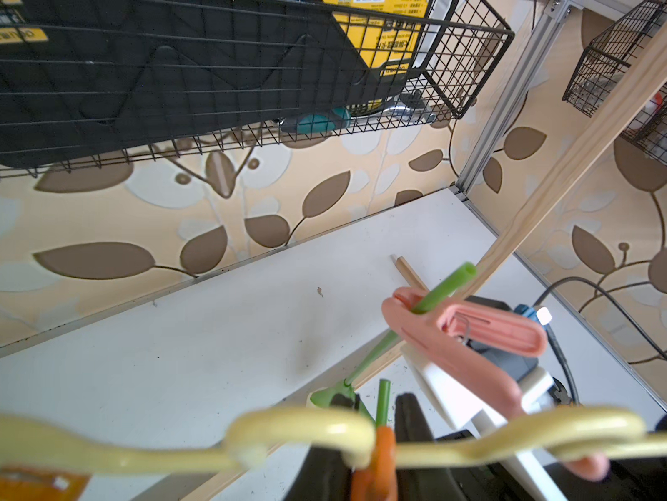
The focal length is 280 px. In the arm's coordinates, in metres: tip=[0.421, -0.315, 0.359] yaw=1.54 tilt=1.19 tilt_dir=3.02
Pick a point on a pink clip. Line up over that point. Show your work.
Pink clip: at (464, 334)
Spot straight below the gripper: (317, 480)
Offset right in the image ≈ 0.041 m
Offset up in the image ≈ 0.030 m
Image right, in the arm's axes = (cos(yaw), sin(yaw)) = (cos(1.54), sin(1.54)) = (0.031, 1.000)
Image up, in the arm's axes = (-sin(yaw), cos(yaw)) = (-1.000, 0.031)
Move = offset right × image right + offset up × image up = 0.041 × (0.031, 1.000) + 0.030 × (-1.000, 0.031) = (-0.029, 0.042) m
New position = tip + move = (0.421, -0.315) + (-0.029, 0.042) = (0.392, -0.273) m
Distance to move = √((-0.029)² + 0.042²) = 0.051 m
Lined up to begin with (within 0.02 m)? 0.051 ≥ 0.02, so no
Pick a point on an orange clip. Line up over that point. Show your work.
Orange clip: at (376, 460)
Spot straight below the gripper: (317, 480)
Offset right in the image ≈ -0.005 m (measured in the arm's xy plane; from this camera angle, the point appears right of the landing spot)
Offset up in the image ≈ -0.016 m (measured in the arm's xy plane; from this camera angle, the point appears above the landing spot)
Image right, in the arm's axes = (cos(yaw), sin(yaw)) = (cos(1.54), sin(1.54)) = (0.031, 1.000)
Image up, in the arm's axes = (-sin(yaw), cos(yaw)) = (-1.000, 0.031)
Move = offset right × image right + offset up × image up = -0.005 × (0.031, 1.000) + (-0.016) × (-1.000, 0.031) = (0.016, -0.005) m
New position = tip + move = (0.421, -0.315) + (0.016, -0.005) = (0.437, -0.320) m
Distance to move = √(0.016² + (-0.005)²) = 0.017 m
Lined up to begin with (within 0.02 m)? 0.017 < 0.02, so yes
